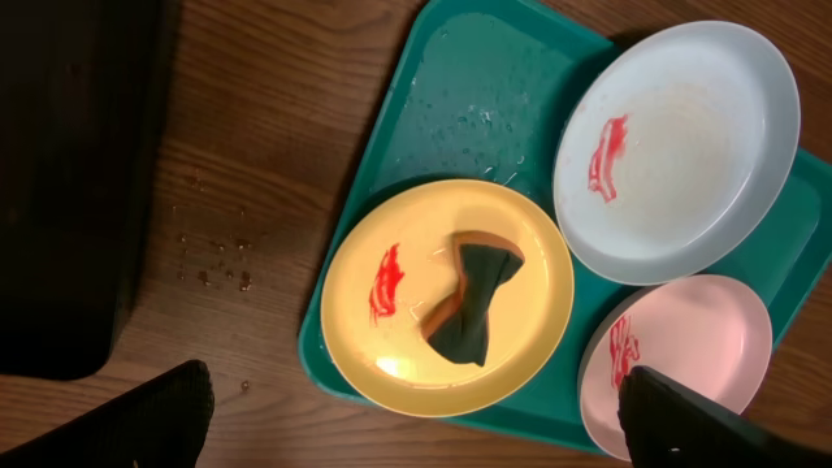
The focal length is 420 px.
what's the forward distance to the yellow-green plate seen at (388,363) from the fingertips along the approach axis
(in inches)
I'd say 7.0 in.
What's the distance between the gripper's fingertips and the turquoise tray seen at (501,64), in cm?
The turquoise tray seen at (501,64) is 24.6 cm away.
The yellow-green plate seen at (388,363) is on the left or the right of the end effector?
Should be left.
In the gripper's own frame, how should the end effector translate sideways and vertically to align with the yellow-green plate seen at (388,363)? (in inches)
Aligning the claw with the yellow-green plate seen at (388,363) in the gripper's own frame takes 0.9 in left and 6.3 in down.
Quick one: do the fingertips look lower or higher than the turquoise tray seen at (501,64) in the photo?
In the photo, the fingertips appear lower than the turquoise tray seen at (501,64).
